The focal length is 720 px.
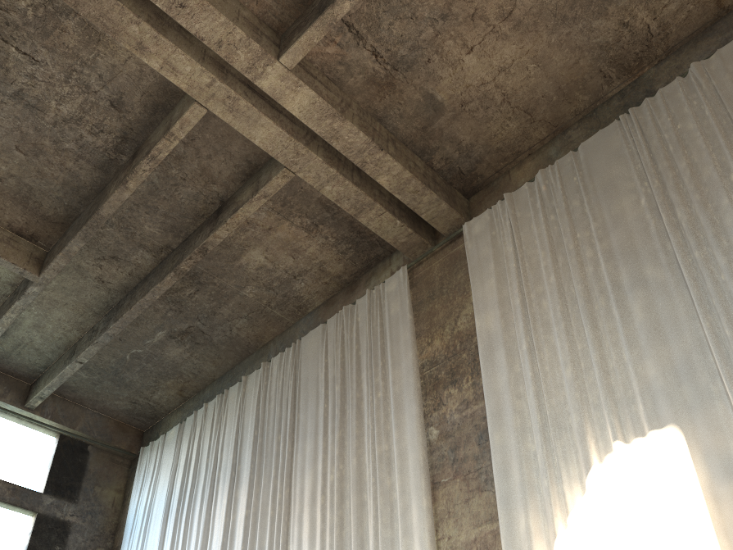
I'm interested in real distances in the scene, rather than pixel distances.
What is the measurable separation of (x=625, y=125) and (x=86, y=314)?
9.30 meters

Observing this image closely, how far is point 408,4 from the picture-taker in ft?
29.2

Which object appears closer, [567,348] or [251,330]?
[567,348]

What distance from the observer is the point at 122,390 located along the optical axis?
571 inches

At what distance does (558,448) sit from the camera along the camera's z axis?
7265mm

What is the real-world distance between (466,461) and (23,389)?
32.5 feet

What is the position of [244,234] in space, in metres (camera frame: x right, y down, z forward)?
(-1.92, -0.63, 11.47)

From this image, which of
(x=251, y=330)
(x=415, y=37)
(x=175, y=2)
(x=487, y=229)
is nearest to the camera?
(x=175, y=2)

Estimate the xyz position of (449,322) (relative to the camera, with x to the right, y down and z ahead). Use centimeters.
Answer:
(114, 65, 987)

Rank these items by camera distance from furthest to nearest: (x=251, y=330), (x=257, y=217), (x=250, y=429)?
(x=251, y=330) → (x=250, y=429) → (x=257, y=217)

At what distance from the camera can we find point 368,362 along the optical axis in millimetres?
10414

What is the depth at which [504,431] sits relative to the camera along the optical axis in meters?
7.94

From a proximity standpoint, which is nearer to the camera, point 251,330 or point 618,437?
point 618,437

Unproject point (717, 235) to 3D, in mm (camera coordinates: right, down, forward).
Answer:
(3480, -384, 7237)

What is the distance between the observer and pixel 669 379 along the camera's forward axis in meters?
6.77

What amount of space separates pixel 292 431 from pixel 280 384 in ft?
3.65

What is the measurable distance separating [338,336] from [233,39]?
4705 mm

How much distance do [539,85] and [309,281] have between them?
483cm

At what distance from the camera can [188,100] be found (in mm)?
9438

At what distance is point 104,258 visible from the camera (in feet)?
38.8

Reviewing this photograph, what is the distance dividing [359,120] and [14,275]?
21.6 feet

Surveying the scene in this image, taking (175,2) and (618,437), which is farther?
(175,2)

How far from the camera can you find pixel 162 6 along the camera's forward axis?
833 centimetres
